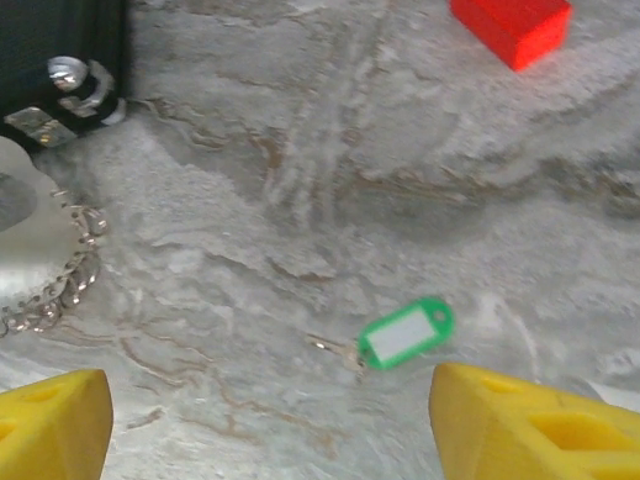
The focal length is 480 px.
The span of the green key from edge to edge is 2.3 centimetres.
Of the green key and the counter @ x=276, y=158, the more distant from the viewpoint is the counter.
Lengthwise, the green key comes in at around 5.1 centimetres.
